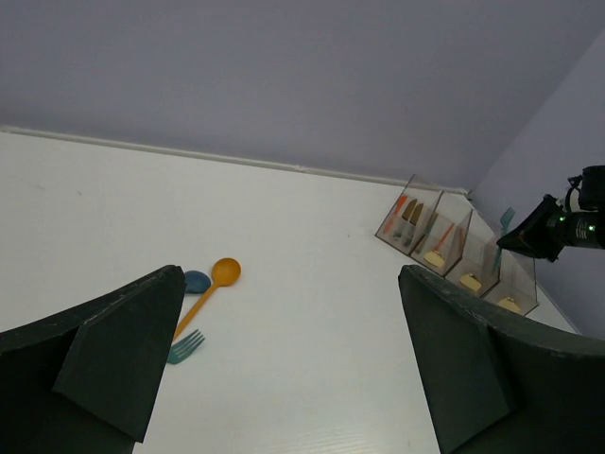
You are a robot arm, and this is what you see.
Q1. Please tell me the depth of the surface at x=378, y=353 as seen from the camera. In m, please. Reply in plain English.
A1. Around 0.542 m.

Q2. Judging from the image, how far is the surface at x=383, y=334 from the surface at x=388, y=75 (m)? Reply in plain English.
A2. Best guess: 0.516 m.

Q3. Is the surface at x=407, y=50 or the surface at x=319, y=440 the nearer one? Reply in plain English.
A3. The surface at x=319, y=440 is the nearer one.

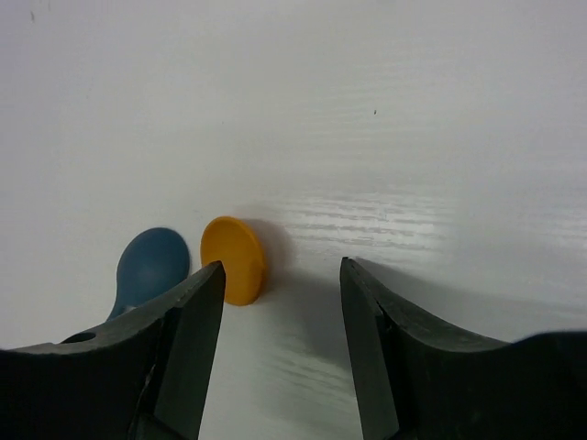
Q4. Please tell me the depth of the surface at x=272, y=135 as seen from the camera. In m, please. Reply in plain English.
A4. Around 0.169 m.

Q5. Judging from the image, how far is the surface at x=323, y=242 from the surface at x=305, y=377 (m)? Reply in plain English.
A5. Best guess: 0.058 m.

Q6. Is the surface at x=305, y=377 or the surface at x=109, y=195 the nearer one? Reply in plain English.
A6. The surface at x=305, y=377 is the nearer one.

